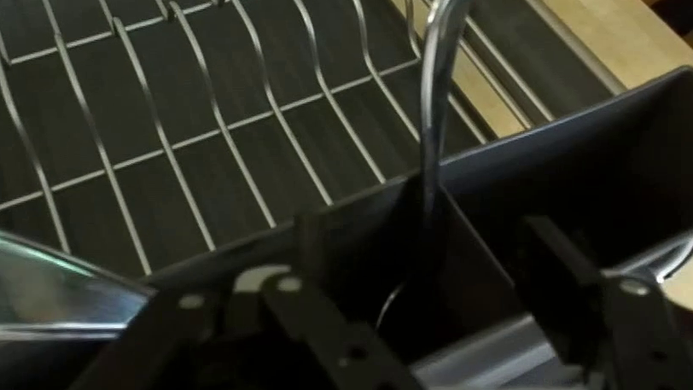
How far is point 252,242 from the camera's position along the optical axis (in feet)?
0.547

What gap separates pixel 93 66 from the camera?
0.333 meters

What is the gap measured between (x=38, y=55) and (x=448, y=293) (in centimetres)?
26.0

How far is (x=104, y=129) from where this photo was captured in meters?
0.313

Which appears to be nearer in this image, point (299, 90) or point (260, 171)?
point (260, 171)

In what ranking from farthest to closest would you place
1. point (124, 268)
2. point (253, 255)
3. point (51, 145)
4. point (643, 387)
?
point (51, 145) > point (124, 268) > point (253, 255) > point (643, 387)

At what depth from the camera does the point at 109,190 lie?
296mm

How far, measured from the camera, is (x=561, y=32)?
11.04 inches

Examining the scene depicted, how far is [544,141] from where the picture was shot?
0.211 meters

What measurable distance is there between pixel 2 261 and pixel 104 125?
0.217 m

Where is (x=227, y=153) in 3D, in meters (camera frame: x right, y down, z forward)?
(-0.061, -0.021, 0.314)

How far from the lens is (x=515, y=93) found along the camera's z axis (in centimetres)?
31.9

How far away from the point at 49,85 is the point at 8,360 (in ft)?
0.704

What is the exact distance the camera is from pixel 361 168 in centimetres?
31.7

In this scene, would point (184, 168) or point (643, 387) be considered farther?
point (184, 168)

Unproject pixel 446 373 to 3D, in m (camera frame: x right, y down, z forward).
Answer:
(0.026, 0.046, 0.166)

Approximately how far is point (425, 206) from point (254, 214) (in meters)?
0.123
